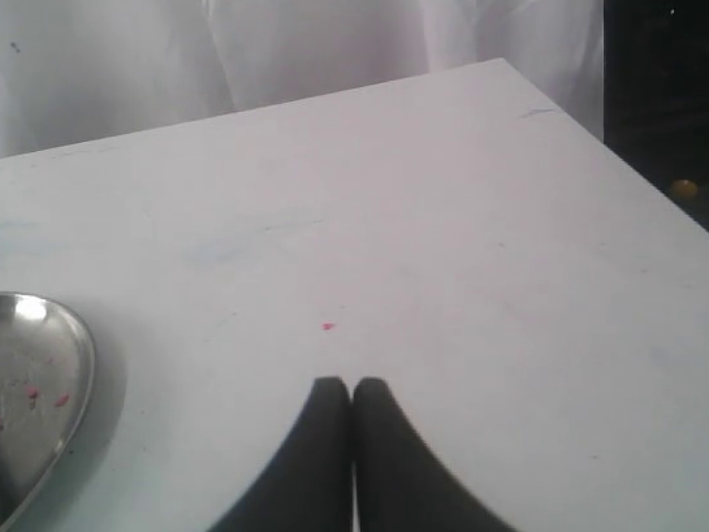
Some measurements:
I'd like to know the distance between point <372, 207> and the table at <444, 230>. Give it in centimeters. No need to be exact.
7 cm
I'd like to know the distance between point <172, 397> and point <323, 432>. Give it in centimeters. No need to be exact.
31 cm
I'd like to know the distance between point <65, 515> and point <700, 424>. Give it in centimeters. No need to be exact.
31 cm
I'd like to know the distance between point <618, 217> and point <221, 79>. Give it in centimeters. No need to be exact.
48 cm
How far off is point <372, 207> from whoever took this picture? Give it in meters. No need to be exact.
0.52 m
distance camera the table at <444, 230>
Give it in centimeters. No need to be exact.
48 cm
